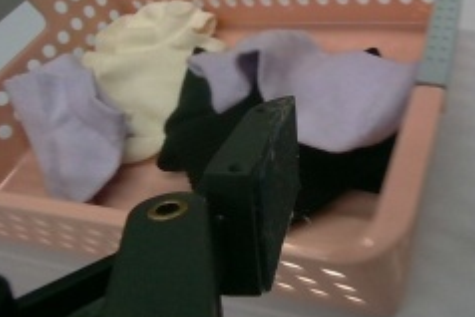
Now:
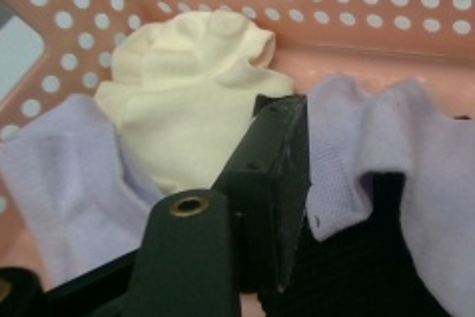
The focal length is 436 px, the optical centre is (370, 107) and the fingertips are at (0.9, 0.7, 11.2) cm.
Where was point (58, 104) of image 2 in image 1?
[53, 59]
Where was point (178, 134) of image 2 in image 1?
[139, 81]
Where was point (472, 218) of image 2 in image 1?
[319, 96]
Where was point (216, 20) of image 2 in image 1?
[172, 6]
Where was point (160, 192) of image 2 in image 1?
[125, 115]
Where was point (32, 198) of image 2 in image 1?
[31, 112]
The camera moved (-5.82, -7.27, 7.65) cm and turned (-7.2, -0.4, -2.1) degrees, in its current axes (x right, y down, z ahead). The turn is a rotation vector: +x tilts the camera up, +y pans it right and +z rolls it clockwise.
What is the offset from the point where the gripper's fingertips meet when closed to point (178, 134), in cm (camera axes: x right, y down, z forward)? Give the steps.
In image 1: (139, 81)
Lens distortion: small
With the camera's turn undone = (139, 81) rotated by (7.2, 0.4, 2.1) degrees = (141, 17)
Disparity in y = 17 - 134 = -117 px
Pixels from centre = 17 - 107 = -90 px
Depth = (focal length · move down - pixels from centre · move ahead) / disparity = (436 · (-7.27) - (-90) · 7.65) / (-117) = (-3169.72 - (-688.5)) / (-117) = -2481.22 / (-117) = 21.2 cm
Right of the camera = (x - centre x) · depth / focal length = (178 - 370) · 21.2 / 436 = -9.3 cm
Down from the camera = (y - centre y) · depth / focal length = (134 - 107) · 21.2 / 436 = 1.3 cm
From the fingertips = (right, down, depth) - fingertips = (-9.3, 1.3, 21.2) - (0.9, 0.7, 11.2) = (-10.2, 0.6, 10.0) cm
If I closed now, would that point be between the fingertips? no
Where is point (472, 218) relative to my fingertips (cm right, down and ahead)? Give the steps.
In image 1: (319, 96)
Lens distortion: small
With the camera's turn undone = (319, 96) rotated by (7.2, 0.4, 2.1) degrees = (323, 39)
Disparity in y = 39 - 218 = -179 px
Pixels from centre = 39 - 107 = -68 px
Depth = (focal length · move down - pixels from centre · move ahead) / disparity = (436 · (-7.27) - (-68) · 7.65) / (-179) = (-3169.72 - (-520.2)) / (-179) = -2649.52 / (-179) = 14.8 cm
Right of the camera = (x - centre x) · depth / focal length = (472 - 370) · 14.8 / 436 = 3.5 cm
Down from the camera = (y - centre y) · depth / focal length = (218 - 107) · 14.8 / 436 = 3.8 cm
From the fingertips = (right, down, depth) - fingertips = (3.5, 3.8, 14.8) - (0.9, 0.7, 11.2) = (2.6, 3.1, 3.6) cm
If I closed now, would that point be between the fingertips? no
